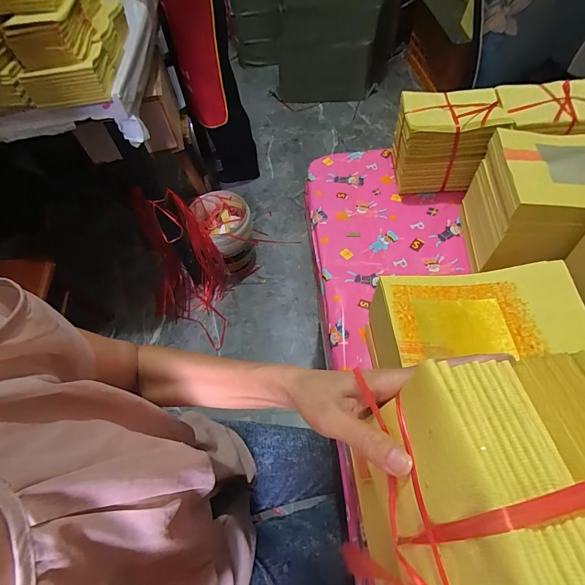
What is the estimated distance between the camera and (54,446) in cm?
21.1

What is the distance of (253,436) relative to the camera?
63.2cm

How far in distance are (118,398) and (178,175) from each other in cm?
150.5

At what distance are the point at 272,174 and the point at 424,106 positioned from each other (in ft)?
4.256

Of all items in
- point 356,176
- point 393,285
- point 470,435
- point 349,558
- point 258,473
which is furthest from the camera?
point 356,176

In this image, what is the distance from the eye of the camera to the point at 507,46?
3.516 ft

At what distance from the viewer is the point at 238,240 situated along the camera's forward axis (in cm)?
132.3

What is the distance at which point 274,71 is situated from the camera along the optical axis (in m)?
2.318

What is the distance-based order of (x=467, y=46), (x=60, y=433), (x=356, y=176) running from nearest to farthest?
(x=60, y=433)
(x=356, y=176)
(x=467, y=46)

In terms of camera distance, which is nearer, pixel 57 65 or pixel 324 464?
pixel 324 464

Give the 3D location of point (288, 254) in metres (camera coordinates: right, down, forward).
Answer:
(-0.019, -0.172, 1.553)

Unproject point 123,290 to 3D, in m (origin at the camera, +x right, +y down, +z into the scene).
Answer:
(-0.799, -0.007, 1.642)

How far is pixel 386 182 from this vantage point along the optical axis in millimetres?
699

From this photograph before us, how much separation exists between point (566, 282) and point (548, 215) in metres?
0.093

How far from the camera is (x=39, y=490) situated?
186 millimetres

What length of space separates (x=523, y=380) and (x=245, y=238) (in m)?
1.175

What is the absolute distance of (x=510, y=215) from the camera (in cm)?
46.9

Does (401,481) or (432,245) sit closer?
(401,481)

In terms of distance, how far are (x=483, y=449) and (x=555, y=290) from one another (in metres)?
0.349

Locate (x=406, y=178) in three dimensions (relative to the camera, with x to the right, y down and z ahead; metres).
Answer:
(0.211, -0.213, 0.646)

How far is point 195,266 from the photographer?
1395mm

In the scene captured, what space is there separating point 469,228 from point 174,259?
108.9 cm

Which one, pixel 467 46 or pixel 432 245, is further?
pixel 467 46
